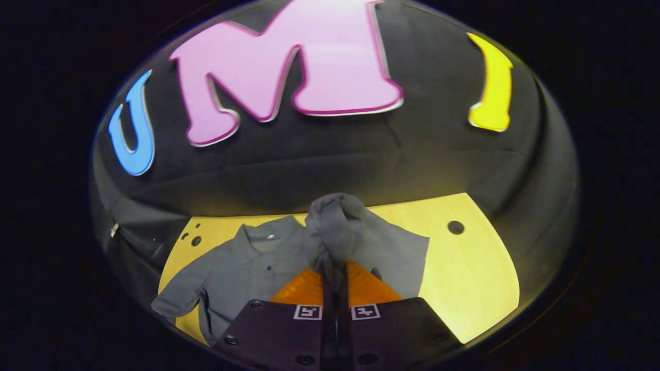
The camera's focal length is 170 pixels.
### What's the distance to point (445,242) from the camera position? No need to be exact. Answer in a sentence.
The camera is 319mm from point (445,242).

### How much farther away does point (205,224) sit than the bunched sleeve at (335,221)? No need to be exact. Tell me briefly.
Roughly 358mm farther from the camera.

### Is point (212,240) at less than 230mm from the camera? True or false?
False.

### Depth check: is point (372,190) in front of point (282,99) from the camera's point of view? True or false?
False.

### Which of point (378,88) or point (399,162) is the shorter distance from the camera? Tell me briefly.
point (378,88)

